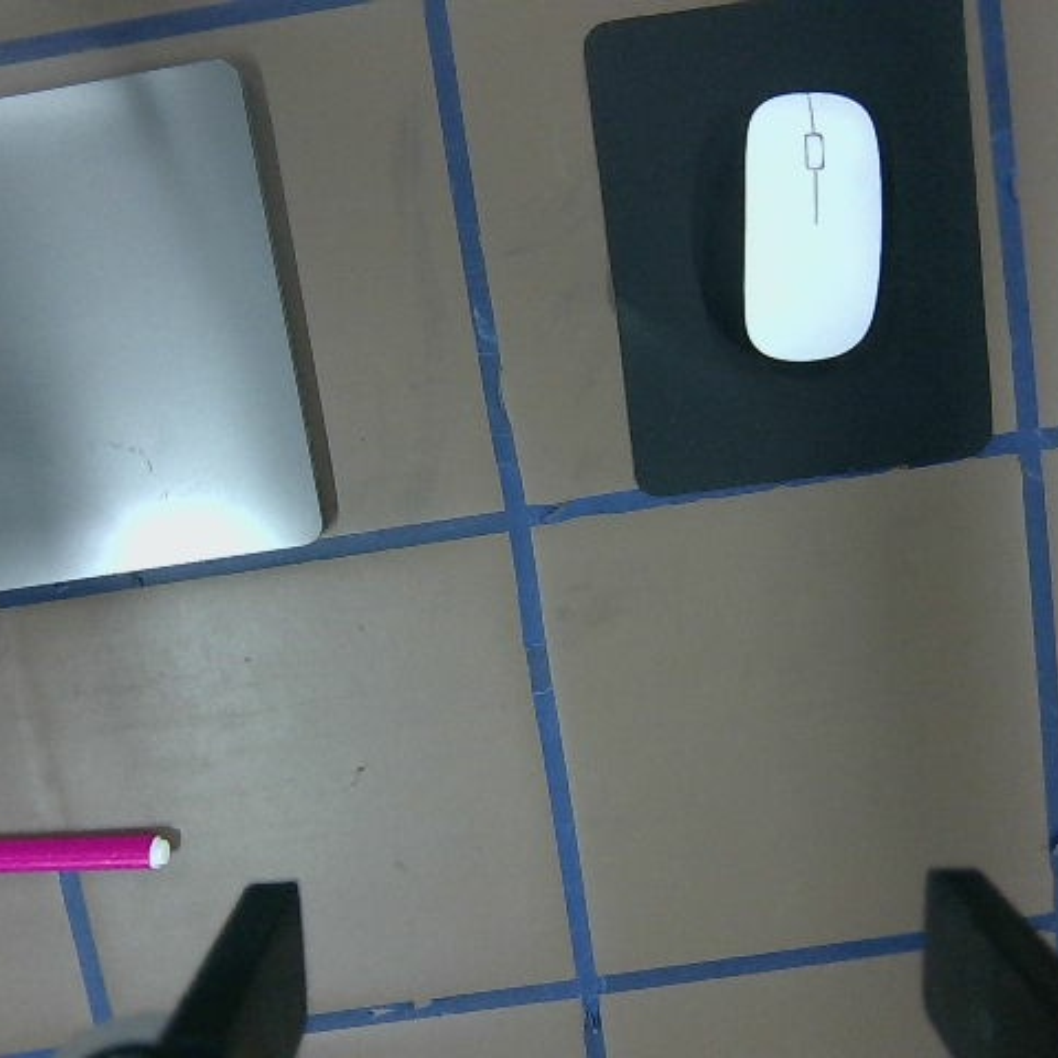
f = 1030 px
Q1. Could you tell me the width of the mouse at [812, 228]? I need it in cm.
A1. approximately 5.8 cm

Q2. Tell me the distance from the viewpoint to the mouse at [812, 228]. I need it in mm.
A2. approximately 434 mm

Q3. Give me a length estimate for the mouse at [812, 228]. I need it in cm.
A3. approximately 11.2 cm

